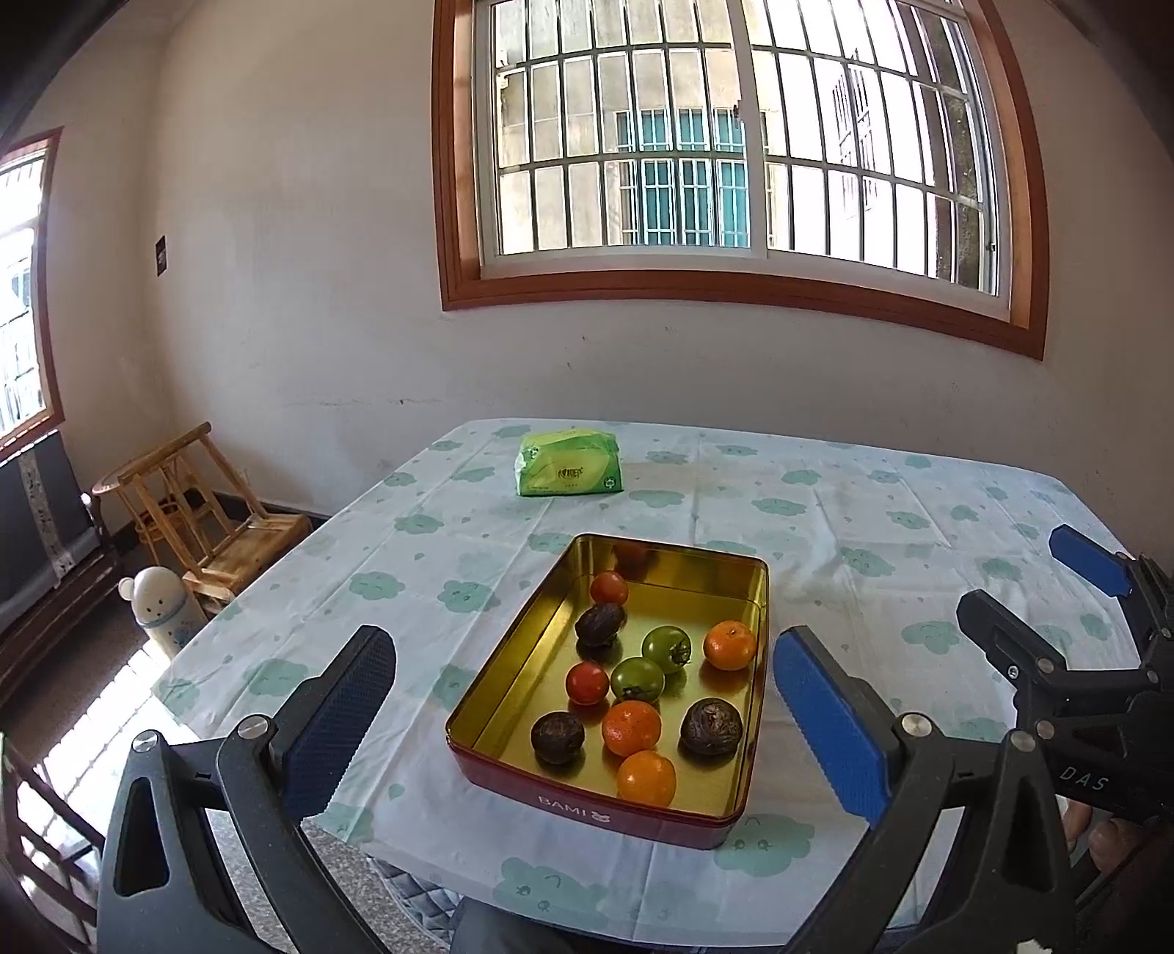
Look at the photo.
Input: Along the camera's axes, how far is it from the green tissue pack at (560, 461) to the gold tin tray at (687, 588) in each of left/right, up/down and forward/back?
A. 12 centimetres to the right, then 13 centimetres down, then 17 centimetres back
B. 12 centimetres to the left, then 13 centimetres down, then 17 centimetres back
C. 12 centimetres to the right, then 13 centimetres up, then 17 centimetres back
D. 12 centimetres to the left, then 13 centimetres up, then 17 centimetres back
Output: A
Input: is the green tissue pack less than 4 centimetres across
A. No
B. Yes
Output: A
